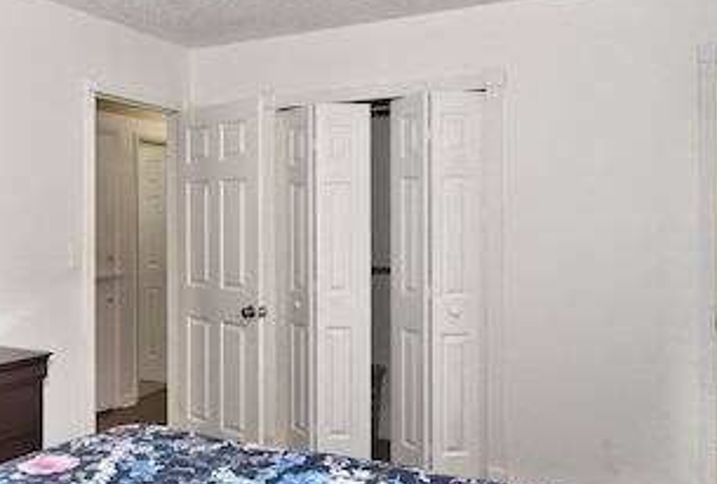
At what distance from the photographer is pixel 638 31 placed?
3515 mm

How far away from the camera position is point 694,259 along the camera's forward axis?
11.3ft

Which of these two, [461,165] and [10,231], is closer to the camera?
[10,231]

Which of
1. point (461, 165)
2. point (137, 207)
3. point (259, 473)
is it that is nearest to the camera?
point (259, 473)

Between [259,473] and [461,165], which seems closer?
[259,473]

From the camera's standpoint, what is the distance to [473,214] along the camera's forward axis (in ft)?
12.7

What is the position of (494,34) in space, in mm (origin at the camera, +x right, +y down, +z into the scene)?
(662, -1038, 3781)

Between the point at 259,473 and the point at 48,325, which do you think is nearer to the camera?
the point at 259,473

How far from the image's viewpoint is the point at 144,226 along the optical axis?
5841 mm

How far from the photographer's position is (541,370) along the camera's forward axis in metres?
3.72

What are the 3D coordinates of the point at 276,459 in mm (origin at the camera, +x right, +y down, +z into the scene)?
(-237, 607, 2106)

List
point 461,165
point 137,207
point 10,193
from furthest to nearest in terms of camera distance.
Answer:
point 137,207 > point 461,165 > point 10,193

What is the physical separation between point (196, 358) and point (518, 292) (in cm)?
192

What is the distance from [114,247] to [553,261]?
10.6 ft

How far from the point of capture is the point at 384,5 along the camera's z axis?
12.3 feet

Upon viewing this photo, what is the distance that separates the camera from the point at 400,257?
4.02m

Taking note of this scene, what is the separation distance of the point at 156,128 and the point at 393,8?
2763 mm

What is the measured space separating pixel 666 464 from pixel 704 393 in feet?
1.19

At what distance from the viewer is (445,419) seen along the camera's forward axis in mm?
3894

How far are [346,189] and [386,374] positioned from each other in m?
1.38

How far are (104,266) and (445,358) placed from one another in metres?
2.72

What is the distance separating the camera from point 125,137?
5552 mm

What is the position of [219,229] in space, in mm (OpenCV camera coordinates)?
(-813, -78, 4271)
